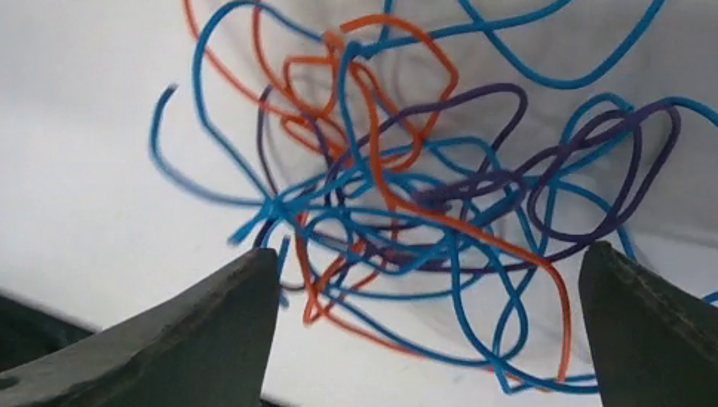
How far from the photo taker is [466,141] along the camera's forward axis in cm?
16.4

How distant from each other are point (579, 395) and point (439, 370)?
46mm

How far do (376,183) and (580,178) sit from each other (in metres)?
0.056

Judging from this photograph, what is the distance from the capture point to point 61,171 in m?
0.283

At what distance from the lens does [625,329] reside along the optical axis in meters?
0.113

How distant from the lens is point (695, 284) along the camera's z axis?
0.144 meters

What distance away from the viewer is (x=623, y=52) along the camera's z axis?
132 mm

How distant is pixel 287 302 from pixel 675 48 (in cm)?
15.7

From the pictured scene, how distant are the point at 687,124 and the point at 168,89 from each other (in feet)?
0.540

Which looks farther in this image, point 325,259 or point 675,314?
point 325,259

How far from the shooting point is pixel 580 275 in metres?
0.147

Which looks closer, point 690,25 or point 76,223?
point 690,25

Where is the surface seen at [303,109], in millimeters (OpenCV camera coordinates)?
(-16, -28, 191)

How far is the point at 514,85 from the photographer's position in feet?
0.493

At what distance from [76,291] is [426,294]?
0.198 metres

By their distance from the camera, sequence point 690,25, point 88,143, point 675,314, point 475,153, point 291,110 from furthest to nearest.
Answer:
1. point 88,143
2. point 291,110
3. point 475,153
4. point 690,25
5. point 675,314

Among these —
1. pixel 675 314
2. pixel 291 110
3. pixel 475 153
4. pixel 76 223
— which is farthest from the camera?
pixel 76 223

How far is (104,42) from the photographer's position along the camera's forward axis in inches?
9.14

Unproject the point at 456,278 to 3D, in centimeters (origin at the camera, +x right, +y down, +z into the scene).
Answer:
(2.8, 2.1, 17.8)

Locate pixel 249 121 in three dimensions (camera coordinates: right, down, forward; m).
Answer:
(-0.034, -0.026, 0.207)

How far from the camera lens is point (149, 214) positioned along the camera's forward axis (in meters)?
0.259

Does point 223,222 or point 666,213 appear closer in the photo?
point 666,213

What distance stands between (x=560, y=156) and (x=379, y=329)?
0.298 feet
